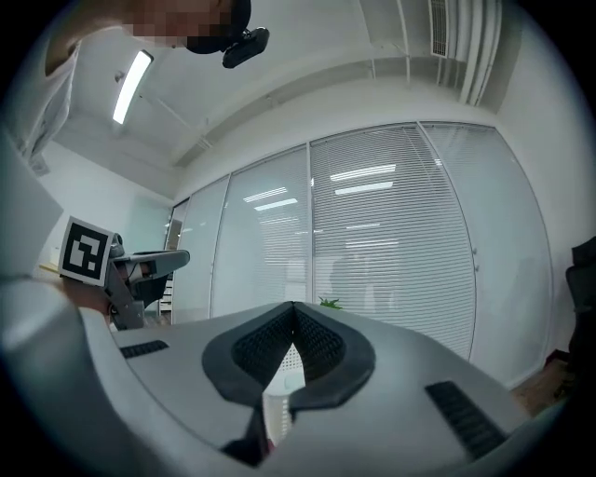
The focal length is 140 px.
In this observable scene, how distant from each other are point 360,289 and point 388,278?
185 mm

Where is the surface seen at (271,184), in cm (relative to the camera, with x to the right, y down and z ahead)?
(-26.1, -50.6, 132.7)

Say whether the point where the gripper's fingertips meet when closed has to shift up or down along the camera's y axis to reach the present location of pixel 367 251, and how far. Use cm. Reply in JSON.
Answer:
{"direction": "down", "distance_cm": 4.2}

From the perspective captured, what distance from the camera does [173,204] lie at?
2.44 m

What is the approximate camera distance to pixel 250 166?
1560 mm

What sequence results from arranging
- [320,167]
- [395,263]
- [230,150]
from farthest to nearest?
[230,150] > [320,167] > [395,263]

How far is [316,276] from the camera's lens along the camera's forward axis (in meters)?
0.94

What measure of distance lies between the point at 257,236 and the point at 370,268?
3.070 ft

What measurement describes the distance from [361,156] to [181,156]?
11.467 feet

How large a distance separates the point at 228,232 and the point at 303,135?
4.323 ft

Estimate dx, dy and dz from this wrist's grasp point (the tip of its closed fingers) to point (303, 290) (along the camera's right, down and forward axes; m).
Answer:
(0.043, 0.323, 0.838)

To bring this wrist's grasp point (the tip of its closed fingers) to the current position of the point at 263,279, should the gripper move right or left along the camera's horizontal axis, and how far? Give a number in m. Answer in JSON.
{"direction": "left", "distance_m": 0.274}

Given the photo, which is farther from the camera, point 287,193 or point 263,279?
point 287,193

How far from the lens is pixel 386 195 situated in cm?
87.0

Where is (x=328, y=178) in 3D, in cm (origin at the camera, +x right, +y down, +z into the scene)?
(24.8, -47.4, 109.0)

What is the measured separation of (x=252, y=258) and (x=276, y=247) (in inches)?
9.84

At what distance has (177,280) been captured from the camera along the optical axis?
1.67 metres

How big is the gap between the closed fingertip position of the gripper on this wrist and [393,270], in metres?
0.89

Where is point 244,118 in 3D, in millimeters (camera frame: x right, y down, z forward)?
(-938, -2064, 1959)

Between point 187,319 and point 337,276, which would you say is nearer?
point 337,276

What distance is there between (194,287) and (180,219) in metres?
1.65

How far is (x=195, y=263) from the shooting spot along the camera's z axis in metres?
1.55

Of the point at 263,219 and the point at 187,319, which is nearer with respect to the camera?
the point at 263,219

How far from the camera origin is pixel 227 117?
1.71 m

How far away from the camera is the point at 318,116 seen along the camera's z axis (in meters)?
1.33

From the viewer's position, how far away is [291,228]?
43.48 inches

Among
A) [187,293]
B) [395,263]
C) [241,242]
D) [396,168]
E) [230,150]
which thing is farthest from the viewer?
[230,150]
